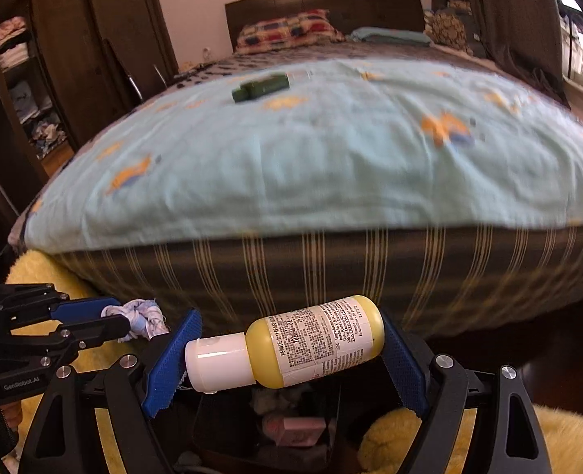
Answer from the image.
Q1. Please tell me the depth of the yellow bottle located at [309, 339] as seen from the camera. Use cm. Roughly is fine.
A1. 9 centimetres

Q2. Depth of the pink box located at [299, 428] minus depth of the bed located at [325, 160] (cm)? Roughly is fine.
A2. 17 centimetres

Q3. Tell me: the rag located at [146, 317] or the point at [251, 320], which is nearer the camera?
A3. The rag located at [146, 317]

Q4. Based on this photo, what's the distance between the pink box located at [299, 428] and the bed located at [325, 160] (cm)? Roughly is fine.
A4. 40 centimetres

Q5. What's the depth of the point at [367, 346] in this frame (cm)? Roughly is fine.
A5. 9 centimetres

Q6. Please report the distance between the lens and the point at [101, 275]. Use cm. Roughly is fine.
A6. 21 centimetres

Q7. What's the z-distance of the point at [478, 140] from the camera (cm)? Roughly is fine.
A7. 14 centimetres

